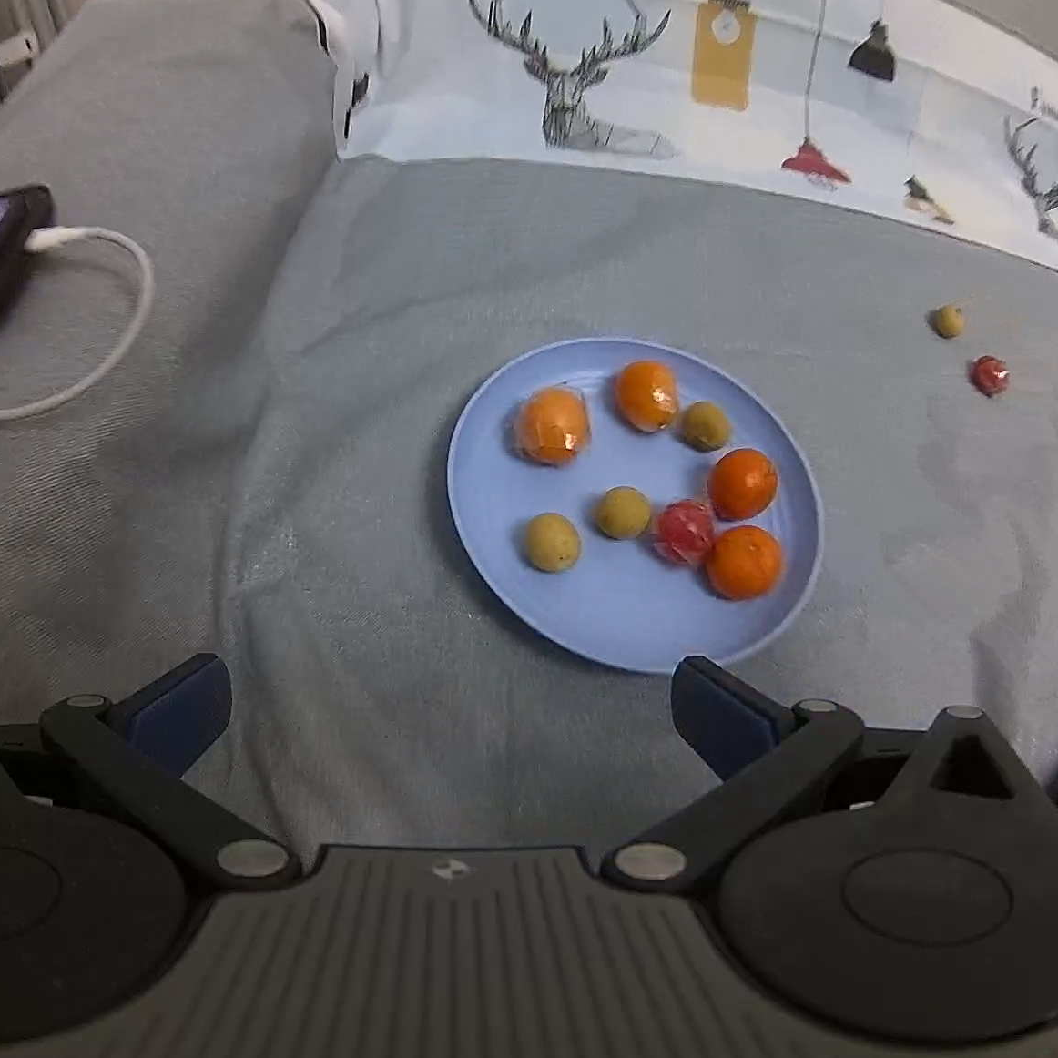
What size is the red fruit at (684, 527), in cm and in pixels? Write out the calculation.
Actual size ~ 3.1 cm
Endpoints: (684, 500), (684, 563)
Apparent size = 563 - 500 = 63 px
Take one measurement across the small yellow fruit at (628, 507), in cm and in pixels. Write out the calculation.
Actual size ~ 2.7 cm
Endpoints: (604, 533), (642, 494)
Apparent size = sqrt((642 - 604)**2 + (533 - 494)**2) = 54 px
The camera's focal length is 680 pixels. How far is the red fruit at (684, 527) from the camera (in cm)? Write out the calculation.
Distance from the camera = focal length * actual size / apparent size = 680 * 3.1 / 63 = 33.5 cm
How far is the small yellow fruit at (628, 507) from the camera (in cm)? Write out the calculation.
Distance from the camera = focal length * actual size / apparent size = 680 * 2.7 / 54 = 34.0 cm
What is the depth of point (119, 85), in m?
0.29
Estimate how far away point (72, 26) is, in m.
0.34
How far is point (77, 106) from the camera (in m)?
0.27
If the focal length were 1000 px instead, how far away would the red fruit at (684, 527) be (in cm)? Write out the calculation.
Distance from the camera = focal length * actual size / apparent size = 1000 * 3.1 / 63 = 49.2 cm
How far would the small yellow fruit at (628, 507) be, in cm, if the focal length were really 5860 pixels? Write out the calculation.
Distance from the camera = focal length * actual size / apparent size = 5860 * 2.7 / 54 = 293.0 cm
